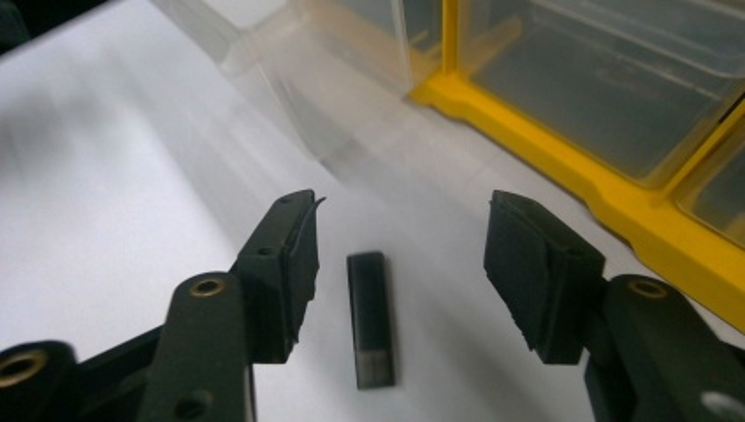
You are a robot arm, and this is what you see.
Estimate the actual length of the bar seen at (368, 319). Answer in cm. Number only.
5.9
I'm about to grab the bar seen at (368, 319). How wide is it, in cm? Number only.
1.8
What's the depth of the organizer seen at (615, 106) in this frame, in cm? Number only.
14.8
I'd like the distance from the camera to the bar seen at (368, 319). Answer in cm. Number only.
16.9
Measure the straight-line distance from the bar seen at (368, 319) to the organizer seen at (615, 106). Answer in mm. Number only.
133
